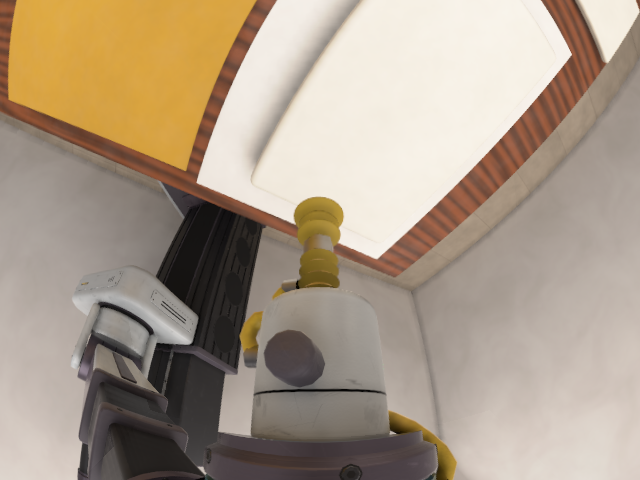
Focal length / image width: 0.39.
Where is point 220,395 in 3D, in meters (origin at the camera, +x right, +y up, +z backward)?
(-0.284, -0.444, -0.583)

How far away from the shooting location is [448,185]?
15.91 inches

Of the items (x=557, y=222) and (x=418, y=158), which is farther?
(x=557, y=222)

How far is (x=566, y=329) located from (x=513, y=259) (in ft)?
1.915

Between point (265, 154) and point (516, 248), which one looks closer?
point (265, 154)

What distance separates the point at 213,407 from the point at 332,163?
0.671m

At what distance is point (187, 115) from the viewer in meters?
0.308

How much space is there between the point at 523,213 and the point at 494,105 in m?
1.527

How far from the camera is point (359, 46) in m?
0.212

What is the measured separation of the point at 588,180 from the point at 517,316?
3.157 feet

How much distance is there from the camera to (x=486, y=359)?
117.9cm

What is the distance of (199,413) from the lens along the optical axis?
0.476 meters

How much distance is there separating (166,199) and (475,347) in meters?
2.089

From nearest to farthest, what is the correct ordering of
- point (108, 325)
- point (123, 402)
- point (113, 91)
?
point (123, 402), point (113, 91), point (108, 325)

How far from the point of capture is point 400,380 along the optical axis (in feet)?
4.396

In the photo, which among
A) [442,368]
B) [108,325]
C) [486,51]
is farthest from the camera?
[442,368]

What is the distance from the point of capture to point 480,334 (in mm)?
1294

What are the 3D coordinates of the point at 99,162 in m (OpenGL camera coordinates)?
(-1.341, 0.471, -1.060)

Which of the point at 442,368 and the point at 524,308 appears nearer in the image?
the point at 524,308

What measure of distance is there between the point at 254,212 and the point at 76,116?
415 millimetres

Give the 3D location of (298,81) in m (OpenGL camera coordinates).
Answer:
(-0.028, 0.210, -0.287)

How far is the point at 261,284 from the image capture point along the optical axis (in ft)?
4.213

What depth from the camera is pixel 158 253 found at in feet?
3.426
